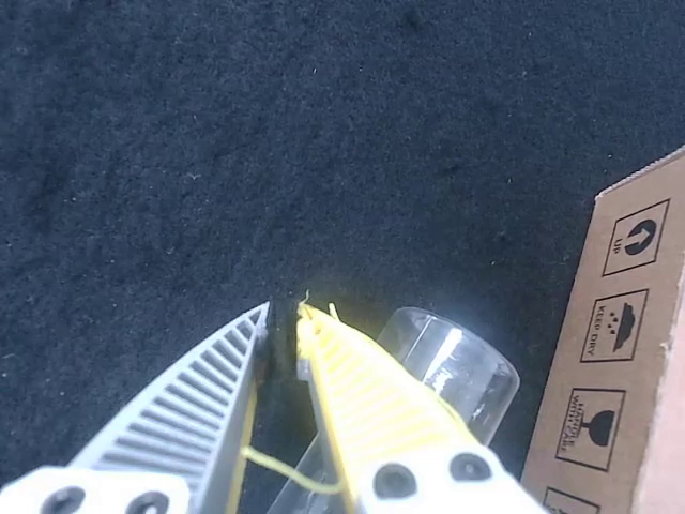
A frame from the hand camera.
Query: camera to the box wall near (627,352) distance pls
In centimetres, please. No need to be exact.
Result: About 14 centimetres from the camera.
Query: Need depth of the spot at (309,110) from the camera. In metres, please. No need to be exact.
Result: Approximately 0.19 metres.
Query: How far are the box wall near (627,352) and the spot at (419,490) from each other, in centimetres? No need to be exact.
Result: Around 9 centimetres.
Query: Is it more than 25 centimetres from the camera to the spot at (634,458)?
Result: No.
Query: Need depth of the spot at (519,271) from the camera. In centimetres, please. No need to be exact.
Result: The depth is 18 centimetres.
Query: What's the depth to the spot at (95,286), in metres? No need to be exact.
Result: Looks like 0.16 metres.
